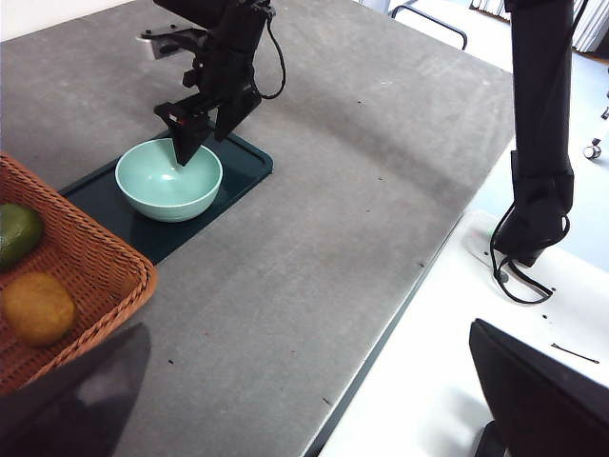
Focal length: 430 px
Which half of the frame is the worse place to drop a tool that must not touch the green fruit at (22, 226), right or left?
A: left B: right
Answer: A
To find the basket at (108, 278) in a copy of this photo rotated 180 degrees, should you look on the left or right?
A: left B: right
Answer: B
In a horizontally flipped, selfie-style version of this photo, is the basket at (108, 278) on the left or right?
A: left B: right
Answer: B
